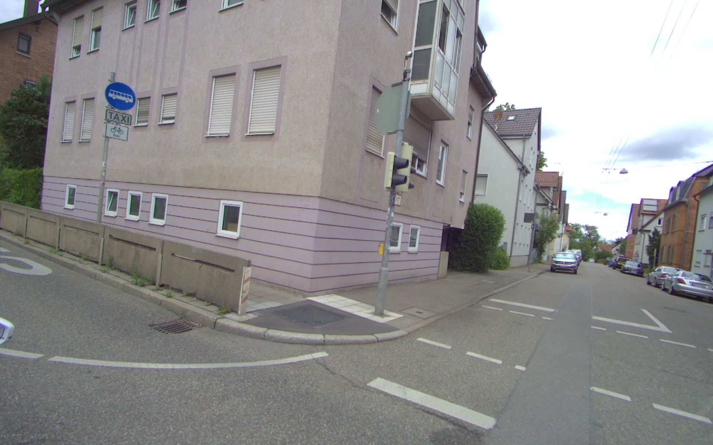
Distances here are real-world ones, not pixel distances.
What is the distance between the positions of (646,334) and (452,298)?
404 cm

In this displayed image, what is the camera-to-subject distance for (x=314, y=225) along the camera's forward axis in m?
6.87

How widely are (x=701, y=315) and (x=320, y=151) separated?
43.8 feet

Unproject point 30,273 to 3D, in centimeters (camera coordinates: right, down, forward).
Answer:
(-597, 71, 667)

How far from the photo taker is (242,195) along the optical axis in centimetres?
797

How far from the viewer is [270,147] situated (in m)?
7.52

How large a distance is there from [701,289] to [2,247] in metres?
26.6

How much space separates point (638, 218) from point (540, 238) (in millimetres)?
48877

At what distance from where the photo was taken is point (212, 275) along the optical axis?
18.6 feet

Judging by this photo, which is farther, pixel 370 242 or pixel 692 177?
pixel 692 177

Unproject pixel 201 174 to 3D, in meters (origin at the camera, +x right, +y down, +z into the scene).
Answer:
(-3.72, -1.32, 8.71)

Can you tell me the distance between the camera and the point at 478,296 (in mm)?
10139

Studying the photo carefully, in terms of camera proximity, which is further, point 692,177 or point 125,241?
point 692,177

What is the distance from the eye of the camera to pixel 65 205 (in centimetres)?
1266

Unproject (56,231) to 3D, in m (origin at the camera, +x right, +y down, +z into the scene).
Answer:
(-7.17, -0.02, 8.71)

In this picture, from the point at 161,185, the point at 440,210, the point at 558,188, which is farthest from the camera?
the point at 558,188

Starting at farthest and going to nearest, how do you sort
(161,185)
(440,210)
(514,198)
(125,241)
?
(514,198), (440,210), (161,185), (125,241)

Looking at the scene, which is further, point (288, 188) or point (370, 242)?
point (370, 242)

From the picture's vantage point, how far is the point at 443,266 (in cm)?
1331

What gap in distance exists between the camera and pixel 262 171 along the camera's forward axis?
761cm

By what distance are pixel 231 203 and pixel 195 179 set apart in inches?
56.7

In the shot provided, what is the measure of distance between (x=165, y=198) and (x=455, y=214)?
31.5ft

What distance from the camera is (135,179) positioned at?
1026 centimetres
